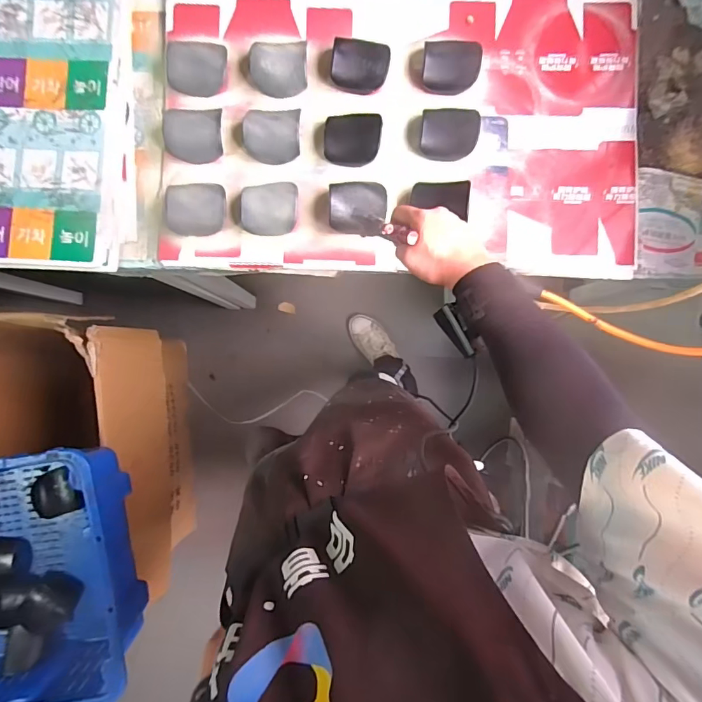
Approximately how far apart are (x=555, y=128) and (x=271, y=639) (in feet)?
2.75

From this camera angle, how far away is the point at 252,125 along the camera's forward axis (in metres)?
0.72

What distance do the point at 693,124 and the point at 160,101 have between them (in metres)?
0.87

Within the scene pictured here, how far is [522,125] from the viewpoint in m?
0.76

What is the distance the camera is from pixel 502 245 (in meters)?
0.76

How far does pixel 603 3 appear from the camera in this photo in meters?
0.77

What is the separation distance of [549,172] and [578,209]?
0.08 m

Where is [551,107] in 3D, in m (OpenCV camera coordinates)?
(0.343, -0.417, 0.764)

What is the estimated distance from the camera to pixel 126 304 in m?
1.53

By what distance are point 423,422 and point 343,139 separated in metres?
0.48

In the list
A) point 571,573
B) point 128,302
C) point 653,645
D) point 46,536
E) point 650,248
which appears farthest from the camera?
point 128,302

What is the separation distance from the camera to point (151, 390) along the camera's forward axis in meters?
1.07

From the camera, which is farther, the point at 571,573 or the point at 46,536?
the point at 46,536

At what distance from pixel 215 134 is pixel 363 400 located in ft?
1.64

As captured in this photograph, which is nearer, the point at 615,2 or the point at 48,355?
the point at 615,2

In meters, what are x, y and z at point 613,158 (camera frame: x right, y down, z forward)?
(0.442, -0.325, 0.753)

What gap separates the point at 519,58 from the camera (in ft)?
2.53

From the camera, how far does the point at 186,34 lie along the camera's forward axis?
30.24 inches

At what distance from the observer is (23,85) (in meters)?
0.78

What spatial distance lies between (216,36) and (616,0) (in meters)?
0.70

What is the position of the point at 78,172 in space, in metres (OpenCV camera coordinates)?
(-0.470, -0.308, 0.770)

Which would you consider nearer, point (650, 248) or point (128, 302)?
point (650, 248)

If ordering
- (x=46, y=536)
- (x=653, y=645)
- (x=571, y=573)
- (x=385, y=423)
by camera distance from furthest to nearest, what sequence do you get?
(x=46, y=536)
(x=385, y=423)
(x=571, y=573)
(x=653, y=645)
